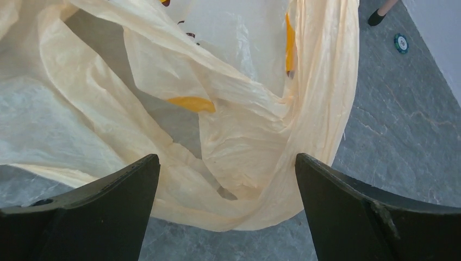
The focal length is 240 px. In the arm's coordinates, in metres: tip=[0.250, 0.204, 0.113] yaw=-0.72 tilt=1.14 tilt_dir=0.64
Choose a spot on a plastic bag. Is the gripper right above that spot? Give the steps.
Plastic bag: at (87, 116)
Going straight down, the gripper lands at: (219, 159)
Offset right in the image ~ -0.087 m
Offset up in the image ~ 0.030 m
Image right, in the arm's axes = (cos(yaw), sin(yaw)) = (cos(-0.72), sin(-0.72)) = (0.752, -0.659)
Image up, in the arm's axes = (-sin(yaw), cos(yaw)) = (0.659, 0.752)
Move = offset right * image right + offset up * image up = -0.087 * (0.752, -0.659) + 0.030 * (0.659, 0.752) = (-0.046, 0.080) m
Target = tip + move = (0.250, 0.204) + (-0.046, 0.080) = (0.204, 0.284) m
Length of the move = sqrt((-0.046)**2 + 0.080**2) = 0.092 m
Lined up (within 0.02 m)? 0.092 >= 0.02, so no
